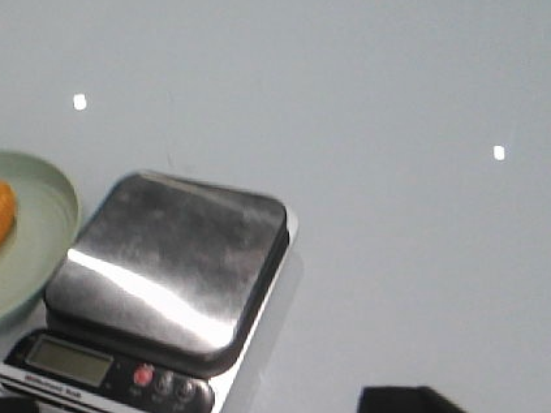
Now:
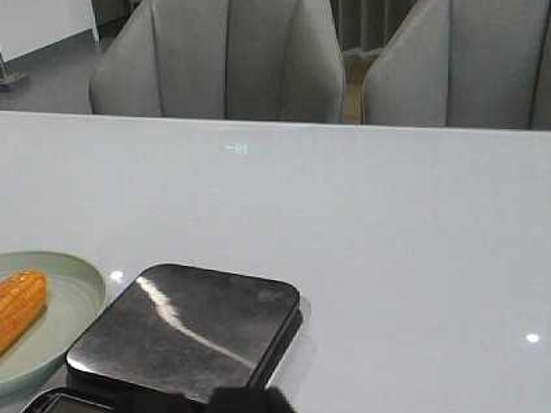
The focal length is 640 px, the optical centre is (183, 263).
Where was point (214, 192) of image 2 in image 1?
[187, 60]
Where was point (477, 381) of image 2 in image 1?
[467, 300]
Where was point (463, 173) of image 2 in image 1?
[461, 33]
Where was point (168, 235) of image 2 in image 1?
[140, 121]
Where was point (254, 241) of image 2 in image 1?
[234, 129]
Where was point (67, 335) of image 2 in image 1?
[41, 259]
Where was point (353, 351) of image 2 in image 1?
[342, 267]
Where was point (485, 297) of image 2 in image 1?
[479, 198]
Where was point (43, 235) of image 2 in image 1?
[1, 122]
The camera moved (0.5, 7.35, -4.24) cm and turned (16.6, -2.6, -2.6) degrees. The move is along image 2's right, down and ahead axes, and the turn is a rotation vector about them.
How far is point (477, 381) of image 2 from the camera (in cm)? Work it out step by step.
Same point in image 1: (467, 300)
Lens distortion: small
Corrected for the turn = (467, 300) rotated by (-16.6, 2.6, 2.6) degrees = (516, 513)
Disparity in y = 513 - 381 = 132 px
Pixels from centre = 513 - 263 = 250 px
Depth = (focal length · move down - pixels from centre · move ahead) / disparity = (640 · 7.35 - 250 · (-4.24)) / 132 = (4704 - (-1060)) / 132 = 5764 / 132 = 43.7 cm
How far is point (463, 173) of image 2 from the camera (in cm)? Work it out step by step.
Same point in image 1: (461, 33)
Lens distortion: small
Corrected for the turn = (461, 33) rotated by (-16.6, 2.6, 2.6) degrees = (485, 238)
Disparity in y = 238 - 173 = 65 px
Pixels from centre = 238 - 263 = -25 px
Depth = (focal length · move down - pixels from centre · move ahead) / disparity = (640 · 7.35 - (-25) · (-4.24)) / 65 = (4704 - 106) / 65 = 4598 / 65 = 70.7 cm
